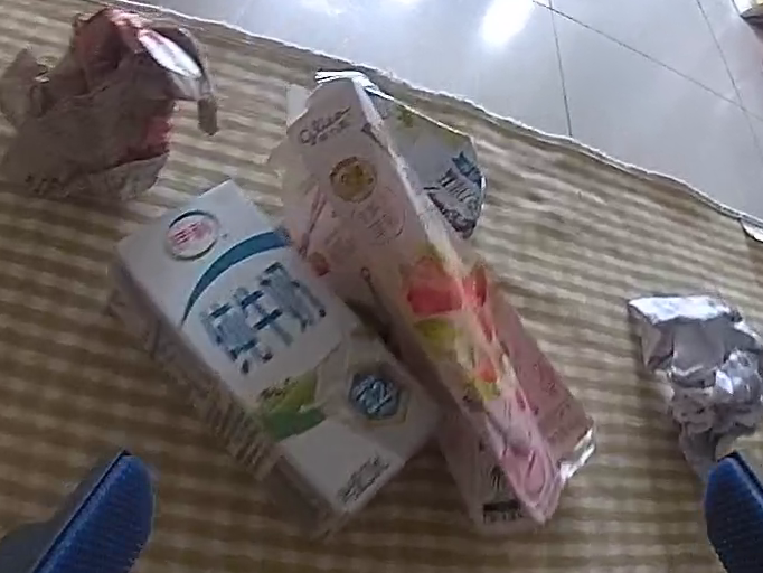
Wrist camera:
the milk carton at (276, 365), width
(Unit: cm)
5.8

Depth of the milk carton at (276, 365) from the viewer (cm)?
20.2

